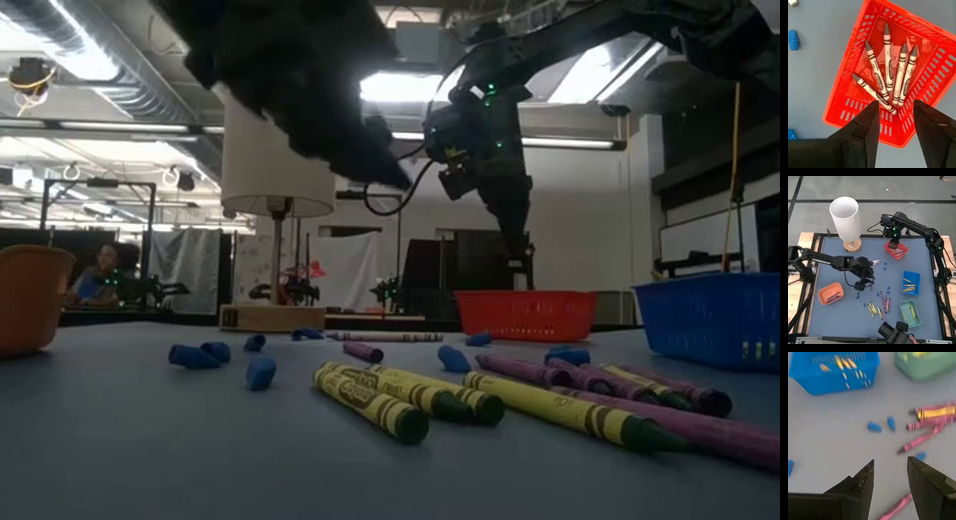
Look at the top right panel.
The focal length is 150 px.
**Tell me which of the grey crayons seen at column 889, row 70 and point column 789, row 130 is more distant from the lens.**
point column 789, row 130

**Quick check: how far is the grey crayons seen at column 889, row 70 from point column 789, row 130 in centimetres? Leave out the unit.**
20.3

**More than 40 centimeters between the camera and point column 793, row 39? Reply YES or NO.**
NO

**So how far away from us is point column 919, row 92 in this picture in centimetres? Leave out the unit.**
19.7

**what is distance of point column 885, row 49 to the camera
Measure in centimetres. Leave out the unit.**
19.2

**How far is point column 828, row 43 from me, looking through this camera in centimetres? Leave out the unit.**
20.1

